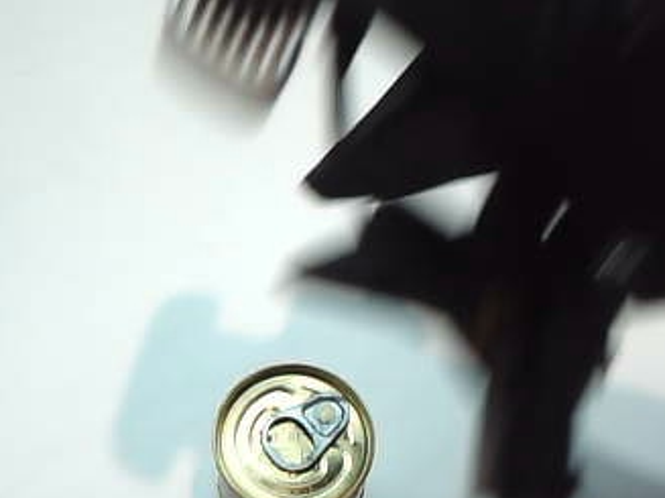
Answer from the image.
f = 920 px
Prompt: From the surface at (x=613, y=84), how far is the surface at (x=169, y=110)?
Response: It's about 13.1 in.

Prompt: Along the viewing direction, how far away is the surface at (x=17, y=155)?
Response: It's about 18.3 in away.

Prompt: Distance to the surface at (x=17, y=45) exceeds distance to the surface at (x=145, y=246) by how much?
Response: It's 2.7 in deeper.

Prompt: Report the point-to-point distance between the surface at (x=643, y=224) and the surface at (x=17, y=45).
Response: 16.1 in or so.

